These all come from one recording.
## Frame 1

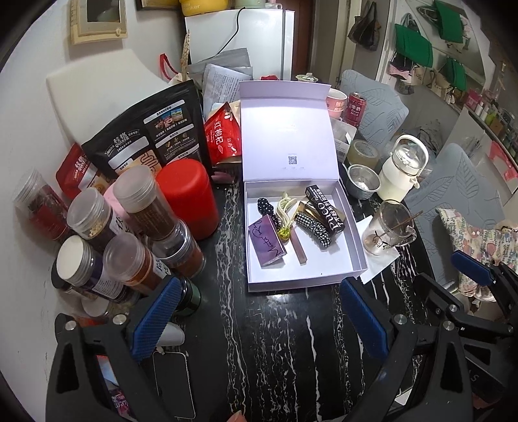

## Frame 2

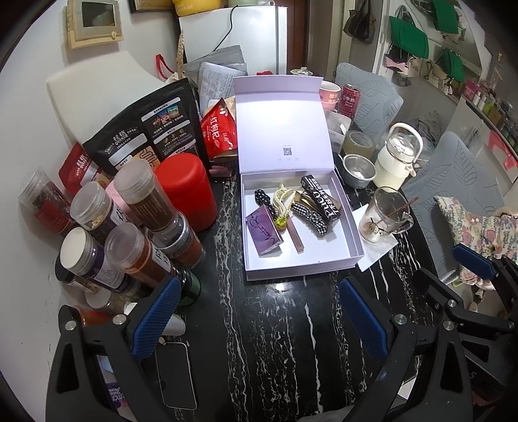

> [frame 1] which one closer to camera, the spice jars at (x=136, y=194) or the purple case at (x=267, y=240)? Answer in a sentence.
The spice jars are in front.
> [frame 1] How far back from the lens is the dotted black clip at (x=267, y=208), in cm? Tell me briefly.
Around 42.7 cm.
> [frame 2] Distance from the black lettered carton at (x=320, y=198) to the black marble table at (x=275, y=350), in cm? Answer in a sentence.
They're about 30.4 cm apart.
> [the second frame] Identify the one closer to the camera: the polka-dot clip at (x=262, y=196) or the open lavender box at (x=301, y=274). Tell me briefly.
Looks like the open lavender box.
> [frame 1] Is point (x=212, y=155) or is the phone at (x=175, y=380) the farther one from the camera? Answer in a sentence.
It's point (x=212, y=155).
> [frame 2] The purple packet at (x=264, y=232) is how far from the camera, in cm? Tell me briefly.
Depth: 38.6 cm.
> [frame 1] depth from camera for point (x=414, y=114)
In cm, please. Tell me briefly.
Roughly 140.0 cm from the viewpoint.
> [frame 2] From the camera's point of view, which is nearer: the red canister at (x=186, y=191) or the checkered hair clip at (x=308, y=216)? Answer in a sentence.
It's the red canister.
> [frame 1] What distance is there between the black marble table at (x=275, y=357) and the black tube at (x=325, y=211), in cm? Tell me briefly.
Around 29.2 cm.
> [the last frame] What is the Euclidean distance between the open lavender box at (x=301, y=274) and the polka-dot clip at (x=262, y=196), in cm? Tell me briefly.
About 18.7 cm apart.
